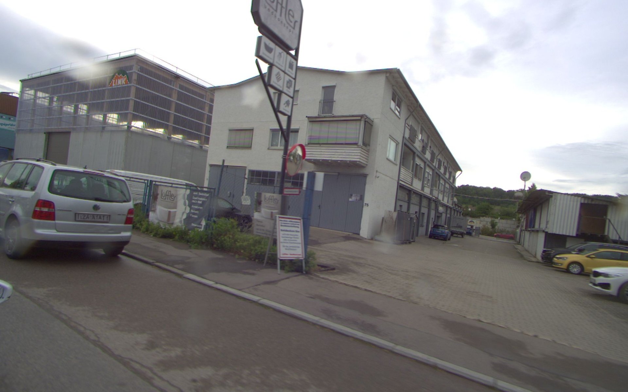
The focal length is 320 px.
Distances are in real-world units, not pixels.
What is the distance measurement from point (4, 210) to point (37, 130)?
148 ft

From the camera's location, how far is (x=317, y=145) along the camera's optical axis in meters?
19.4

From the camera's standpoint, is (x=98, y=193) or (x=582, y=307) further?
(x=582, y=307)

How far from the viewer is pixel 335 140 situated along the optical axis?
61.2ft

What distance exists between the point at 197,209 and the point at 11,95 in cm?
6423

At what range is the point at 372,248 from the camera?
15.4 metres

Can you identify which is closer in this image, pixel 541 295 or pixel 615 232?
pixel 541 295

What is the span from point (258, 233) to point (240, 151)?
17.4 metres

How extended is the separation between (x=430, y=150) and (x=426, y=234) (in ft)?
29.0

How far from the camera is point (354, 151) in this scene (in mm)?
18078

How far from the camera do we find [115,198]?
21.3 feet

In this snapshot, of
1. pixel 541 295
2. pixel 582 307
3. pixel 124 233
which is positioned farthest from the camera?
pixel 541 295

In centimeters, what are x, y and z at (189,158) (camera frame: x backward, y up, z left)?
(-3521, 488, 1378)

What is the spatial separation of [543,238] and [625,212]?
15.4ft

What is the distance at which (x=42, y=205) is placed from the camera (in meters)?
5.11

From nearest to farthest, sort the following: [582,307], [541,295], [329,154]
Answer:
[582,307] → [541,295] → [329,154]

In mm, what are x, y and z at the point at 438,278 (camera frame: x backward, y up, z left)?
(-9177, -2026, -3493)

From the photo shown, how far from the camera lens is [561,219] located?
21292 mm

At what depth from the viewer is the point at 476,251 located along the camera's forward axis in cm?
2369

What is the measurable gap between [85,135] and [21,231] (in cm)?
3478

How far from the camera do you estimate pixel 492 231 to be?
73.8 metres

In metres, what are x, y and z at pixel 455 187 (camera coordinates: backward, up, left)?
(-50.54, 2.67, -21.92)
